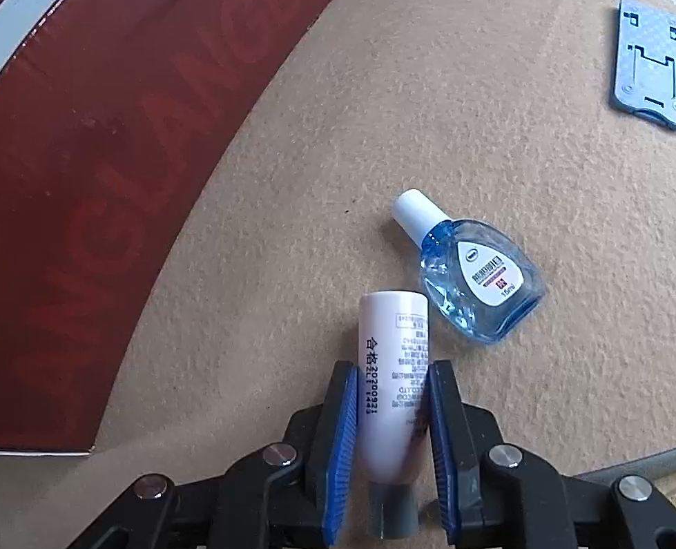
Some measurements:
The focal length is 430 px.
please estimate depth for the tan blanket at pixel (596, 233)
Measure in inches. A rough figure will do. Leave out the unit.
5
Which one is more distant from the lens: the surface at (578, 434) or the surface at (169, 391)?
surface at (169, 391)
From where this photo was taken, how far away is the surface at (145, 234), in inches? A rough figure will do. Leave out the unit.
6
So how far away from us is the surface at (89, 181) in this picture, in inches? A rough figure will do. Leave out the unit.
5
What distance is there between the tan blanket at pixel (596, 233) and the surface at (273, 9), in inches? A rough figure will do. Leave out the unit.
6
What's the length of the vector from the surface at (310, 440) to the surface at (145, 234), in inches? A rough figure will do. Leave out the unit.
4
